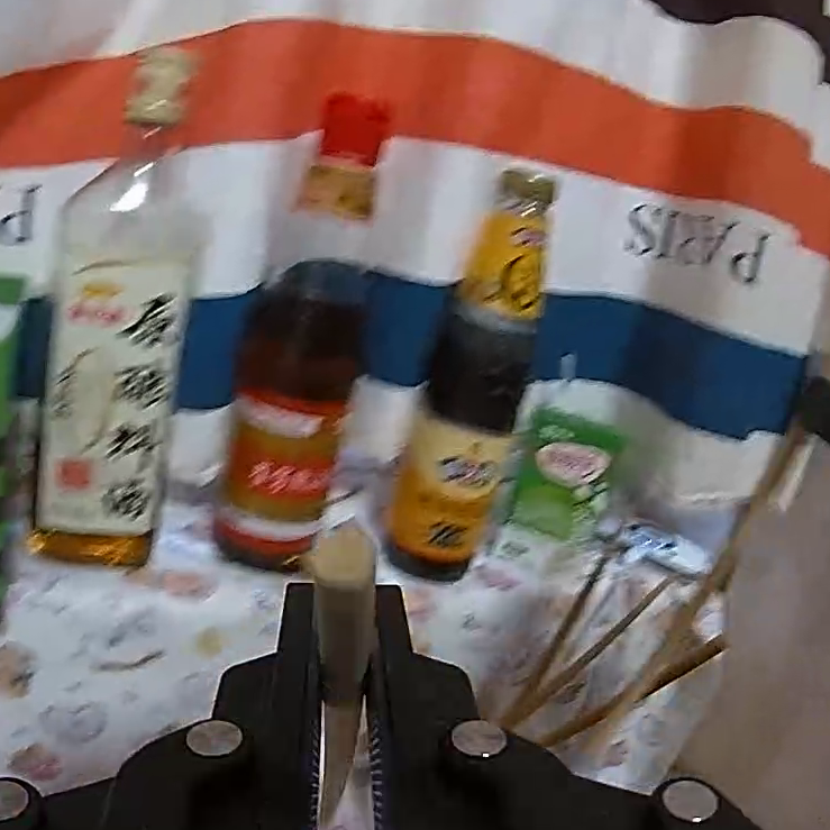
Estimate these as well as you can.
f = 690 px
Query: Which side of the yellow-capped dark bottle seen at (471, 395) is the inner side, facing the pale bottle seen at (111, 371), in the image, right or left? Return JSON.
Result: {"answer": "left"}
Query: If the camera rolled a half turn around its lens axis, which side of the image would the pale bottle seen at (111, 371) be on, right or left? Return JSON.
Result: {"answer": "right"}
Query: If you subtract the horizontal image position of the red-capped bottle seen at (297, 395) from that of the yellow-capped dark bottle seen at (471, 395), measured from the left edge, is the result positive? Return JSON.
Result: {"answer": "yes"}
